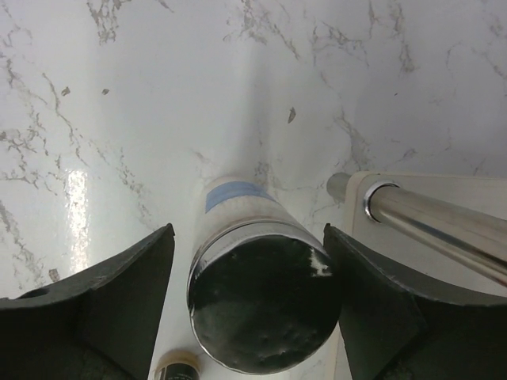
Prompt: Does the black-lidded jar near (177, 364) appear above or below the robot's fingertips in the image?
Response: below

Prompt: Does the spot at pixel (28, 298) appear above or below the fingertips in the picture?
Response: below

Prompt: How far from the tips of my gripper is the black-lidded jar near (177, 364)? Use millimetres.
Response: 177

